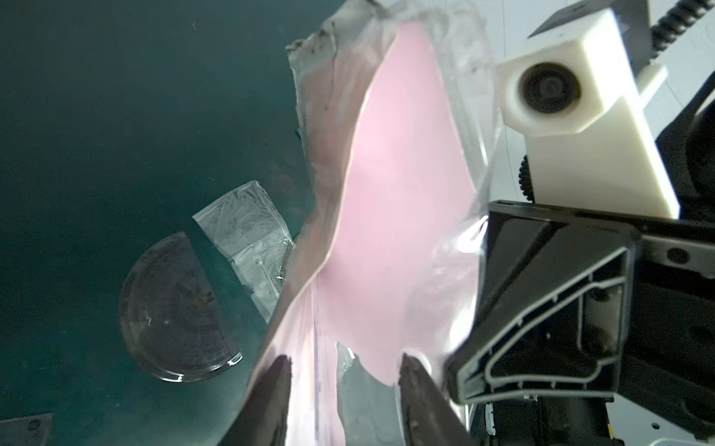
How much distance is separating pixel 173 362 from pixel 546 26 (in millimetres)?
253

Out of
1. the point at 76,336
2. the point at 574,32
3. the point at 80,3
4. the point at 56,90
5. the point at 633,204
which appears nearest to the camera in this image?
the point at 574,32

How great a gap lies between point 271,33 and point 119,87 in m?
0.189

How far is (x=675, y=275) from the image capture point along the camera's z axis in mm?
110

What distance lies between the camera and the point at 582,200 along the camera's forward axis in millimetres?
125

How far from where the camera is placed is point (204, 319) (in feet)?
0.639

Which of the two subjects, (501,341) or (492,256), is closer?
(501,341)

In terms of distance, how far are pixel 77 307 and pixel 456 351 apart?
0.198 m

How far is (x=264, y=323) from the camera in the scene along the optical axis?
0.225 metres

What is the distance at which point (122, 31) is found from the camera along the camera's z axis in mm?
205

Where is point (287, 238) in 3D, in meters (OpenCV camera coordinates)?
(-0.067, 0.014, 0.261)

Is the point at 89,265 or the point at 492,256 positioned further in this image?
the point at 89,265

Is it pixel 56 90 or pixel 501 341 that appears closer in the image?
pixel 501 341

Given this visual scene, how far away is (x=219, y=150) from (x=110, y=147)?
7.4 centimetres

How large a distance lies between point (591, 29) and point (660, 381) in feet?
0.383

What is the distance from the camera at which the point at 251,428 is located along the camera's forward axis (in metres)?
0.064

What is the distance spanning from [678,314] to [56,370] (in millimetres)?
276

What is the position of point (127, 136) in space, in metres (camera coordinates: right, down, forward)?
(-0.163, -0.057, 0.190)

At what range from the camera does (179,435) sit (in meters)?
0.169

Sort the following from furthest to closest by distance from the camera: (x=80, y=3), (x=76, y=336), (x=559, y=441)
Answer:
(x=559, y=441)
(x=80, y=3)
(x=76, y=336)

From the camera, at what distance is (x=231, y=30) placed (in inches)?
11.10

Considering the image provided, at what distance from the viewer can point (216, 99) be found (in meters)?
0.248

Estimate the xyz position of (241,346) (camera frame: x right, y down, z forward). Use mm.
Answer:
(-87, 87, 208)
